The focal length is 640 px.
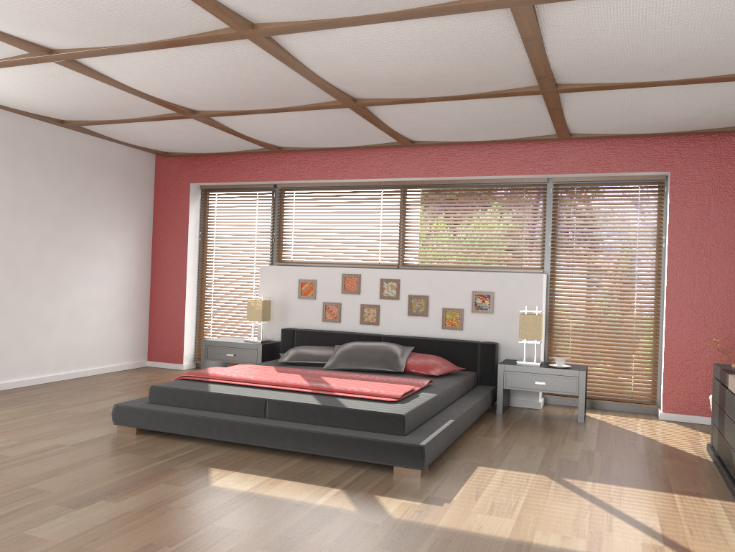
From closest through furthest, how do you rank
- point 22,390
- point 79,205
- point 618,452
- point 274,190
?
point 618,452
point 22,390
point 79,205
point 274,190

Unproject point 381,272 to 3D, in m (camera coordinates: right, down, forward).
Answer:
(0.14, -0.04, 6.22)

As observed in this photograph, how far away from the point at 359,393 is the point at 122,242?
394cm

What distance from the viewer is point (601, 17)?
118 inches

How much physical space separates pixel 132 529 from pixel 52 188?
14.2ft

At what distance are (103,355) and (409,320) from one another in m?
3.27

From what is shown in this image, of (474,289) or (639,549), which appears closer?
(639,549)

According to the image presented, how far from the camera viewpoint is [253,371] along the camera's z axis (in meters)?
4.81

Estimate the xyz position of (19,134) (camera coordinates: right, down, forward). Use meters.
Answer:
(-3.11, -1.26, 5.68)

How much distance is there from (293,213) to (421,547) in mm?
4750

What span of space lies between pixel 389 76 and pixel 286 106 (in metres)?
1.18

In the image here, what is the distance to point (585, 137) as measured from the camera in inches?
213

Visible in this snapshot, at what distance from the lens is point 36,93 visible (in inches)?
178

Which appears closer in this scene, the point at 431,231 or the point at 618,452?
the point at 618,452

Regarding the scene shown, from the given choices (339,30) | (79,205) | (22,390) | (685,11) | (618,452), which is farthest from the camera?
(79,205)

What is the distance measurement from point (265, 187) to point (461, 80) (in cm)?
353

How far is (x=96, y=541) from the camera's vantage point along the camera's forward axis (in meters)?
2.55

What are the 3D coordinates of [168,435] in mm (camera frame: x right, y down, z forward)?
(-1327, 1064, 4242)

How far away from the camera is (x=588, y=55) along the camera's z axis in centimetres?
345

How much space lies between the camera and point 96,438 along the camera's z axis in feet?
13.5

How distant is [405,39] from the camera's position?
131 inches

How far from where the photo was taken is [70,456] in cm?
369

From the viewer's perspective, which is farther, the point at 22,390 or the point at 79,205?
the point at 79,205
